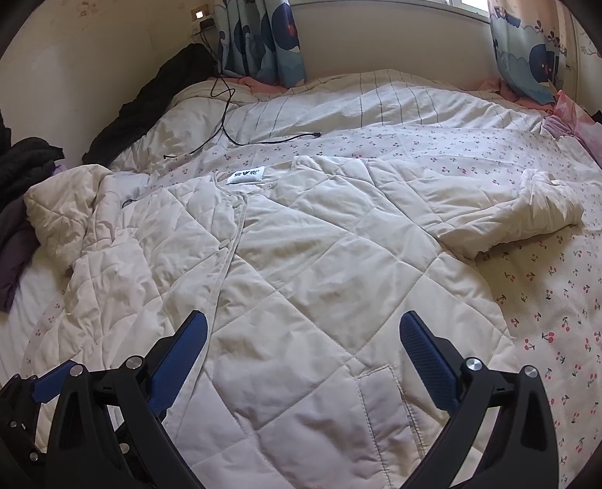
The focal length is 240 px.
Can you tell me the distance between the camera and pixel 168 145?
1.903 feet

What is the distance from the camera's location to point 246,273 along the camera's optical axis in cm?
24.1

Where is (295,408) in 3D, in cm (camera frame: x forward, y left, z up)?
(13.7, 0.4, -11.3)

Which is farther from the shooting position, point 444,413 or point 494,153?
point 494,153

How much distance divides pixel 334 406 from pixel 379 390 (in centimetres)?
3.4

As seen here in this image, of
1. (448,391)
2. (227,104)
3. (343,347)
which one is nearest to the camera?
(448,391)

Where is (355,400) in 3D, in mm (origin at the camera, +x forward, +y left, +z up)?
(138, -38, -109)

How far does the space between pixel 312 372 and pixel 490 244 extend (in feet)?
0.68

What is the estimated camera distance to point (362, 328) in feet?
0.59

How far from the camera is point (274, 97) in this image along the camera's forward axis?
2.410 feet

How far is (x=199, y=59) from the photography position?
2.296 ft

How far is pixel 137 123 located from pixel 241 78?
43.6cm

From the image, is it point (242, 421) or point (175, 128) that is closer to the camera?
point (242, 421)

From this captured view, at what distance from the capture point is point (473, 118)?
0.48 meters

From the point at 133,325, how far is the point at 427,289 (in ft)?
0.98

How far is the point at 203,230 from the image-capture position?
0.994ft

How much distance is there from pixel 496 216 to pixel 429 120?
47.0 cm

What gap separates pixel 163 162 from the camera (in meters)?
0.56

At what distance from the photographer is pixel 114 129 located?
52.9cm

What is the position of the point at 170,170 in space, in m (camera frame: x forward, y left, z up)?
(0.547, 0.347, 0.198)

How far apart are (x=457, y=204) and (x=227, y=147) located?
56.1 cm

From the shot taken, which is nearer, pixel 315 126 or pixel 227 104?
pixel 315 126

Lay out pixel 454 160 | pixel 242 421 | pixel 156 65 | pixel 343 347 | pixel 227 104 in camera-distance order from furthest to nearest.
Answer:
1. pixel 156 65
2. pixel 227 104
3. pixel 454 160
4. pixel 343 347
5. pixel 242 421
